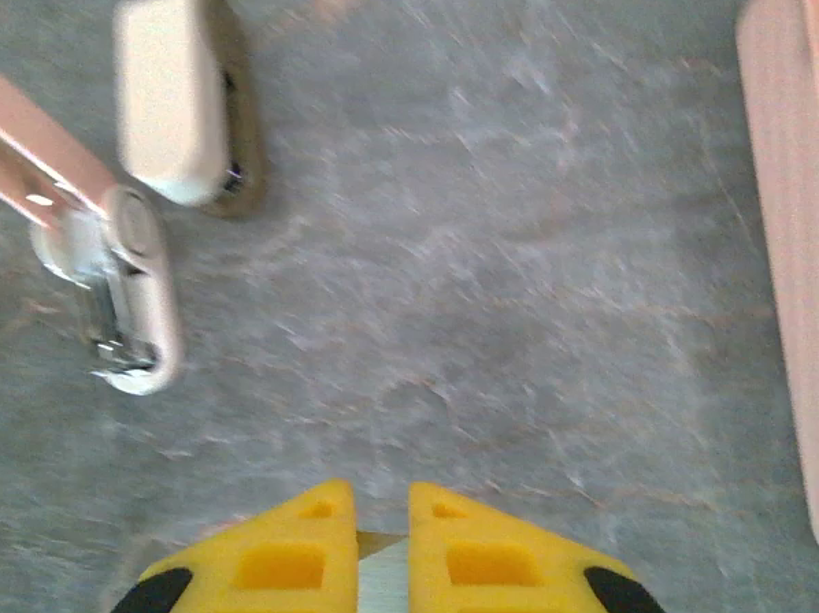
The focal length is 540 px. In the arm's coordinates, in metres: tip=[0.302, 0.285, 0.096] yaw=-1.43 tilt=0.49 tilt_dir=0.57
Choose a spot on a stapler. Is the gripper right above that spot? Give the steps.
Stapler: pixel (96, 230)
Where the gripper would land: (440, 418)
Offset right in the picture ≈ -0.103 m
Offset up in the picture ≈ 0.059 m
Picture right, in the arm's axes = (cos(yaw), sin(yaw)) = (cos(-1.43), sin(-1.43)) = (0.140, -0.990)
Picture up, in the arm's axes = (-sin(yaw), cos(yaw)) = (0.990, 0.140)
Move = offset right × picture right + offset up × picture up = -0.103 × (0.140, -0.990) + 0.059 × (0.990, 0.140) = (0.044, 0.110) m
Goal = tip + move = (0.302, 0.285) + (0.044, 0.110) = (0.346, 0.395) m
Distance to move = √(0.044² + 0.110²) = 0.118 m
Lined up (within 0.02 m)? 0.118 ≥ 0.02, so no
